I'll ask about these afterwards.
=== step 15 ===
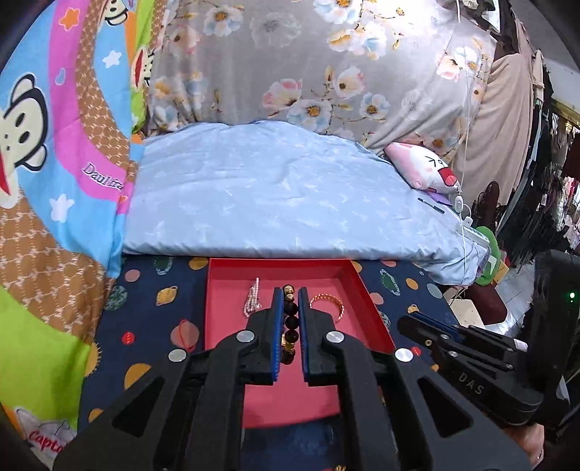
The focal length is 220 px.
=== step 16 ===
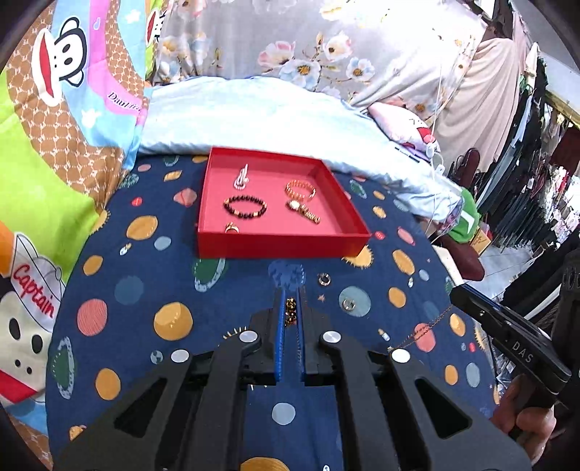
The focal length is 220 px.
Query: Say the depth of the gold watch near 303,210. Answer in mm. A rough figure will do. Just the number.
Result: 387
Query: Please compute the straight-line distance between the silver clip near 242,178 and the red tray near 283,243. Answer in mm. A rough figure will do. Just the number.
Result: 188
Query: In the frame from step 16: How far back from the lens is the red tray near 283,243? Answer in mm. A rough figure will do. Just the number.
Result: 281
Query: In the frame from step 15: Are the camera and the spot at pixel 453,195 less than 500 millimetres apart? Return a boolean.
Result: false
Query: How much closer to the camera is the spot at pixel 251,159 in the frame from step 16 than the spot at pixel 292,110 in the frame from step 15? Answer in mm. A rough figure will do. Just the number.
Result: 525
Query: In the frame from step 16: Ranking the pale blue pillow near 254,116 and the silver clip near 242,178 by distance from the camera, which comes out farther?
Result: pale blue pillow
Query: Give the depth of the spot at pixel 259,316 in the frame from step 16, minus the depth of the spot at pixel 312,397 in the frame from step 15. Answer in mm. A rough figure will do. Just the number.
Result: -131
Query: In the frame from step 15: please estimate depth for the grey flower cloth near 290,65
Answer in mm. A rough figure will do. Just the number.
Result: 782
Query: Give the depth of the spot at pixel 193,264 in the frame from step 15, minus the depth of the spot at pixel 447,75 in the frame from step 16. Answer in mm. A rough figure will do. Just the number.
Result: -434
